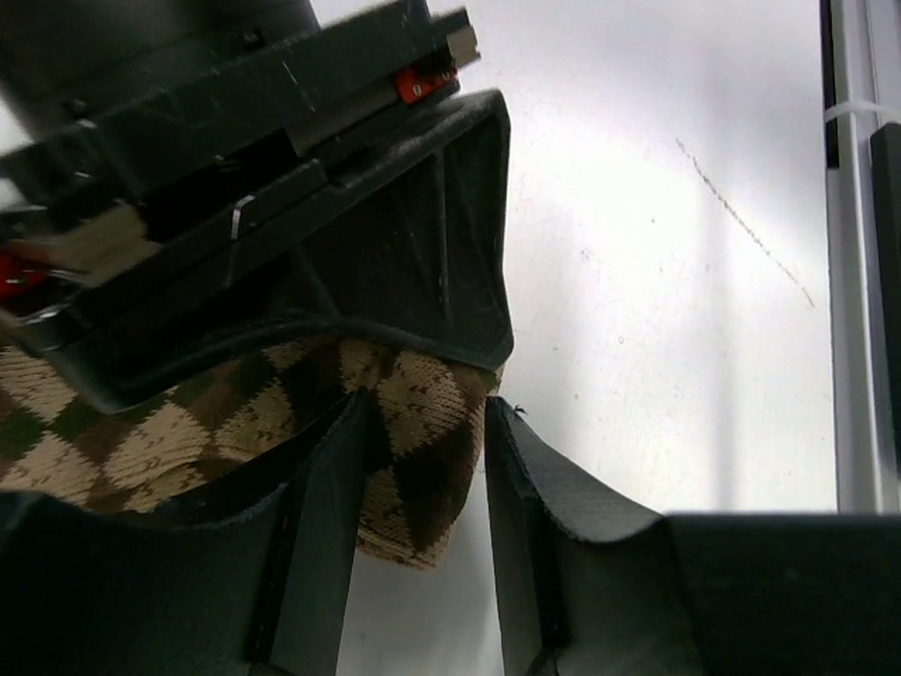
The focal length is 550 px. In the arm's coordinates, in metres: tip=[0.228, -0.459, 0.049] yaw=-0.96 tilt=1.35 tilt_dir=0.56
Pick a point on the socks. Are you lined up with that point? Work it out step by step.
Socks: pixel (169, 437)
Going straight down, the gripper lands at: (426, 407)
Error right in the image ≈ -0.066 m
Error up in the image ≈ -0.010 m
Image right, in the arm's axes = (cos(yaw), sin(yaw)) = (cos(-0.96), sin(-0.96)) = (0.574, -0.819)
Image up, in the arm's axes = (-sin(yaw), cos(yaw)) = (0.819, 0.574)
Move = error right * image right + error up * image up = -0.066 * (0.574, -0.819) + (-0.010) * (0.819, 0.574) = (-0.046, 0.048) m
Goal = tip + move = (0.228, -0.459) + (-0.046, 0.048) = (0.182, -0.411) m
Length of the move = sqrt((-0.046)^2 + 0.048^2) = 0.066 m
Lined up (within 0.02 m)? 0.066 >= 0.02, so no
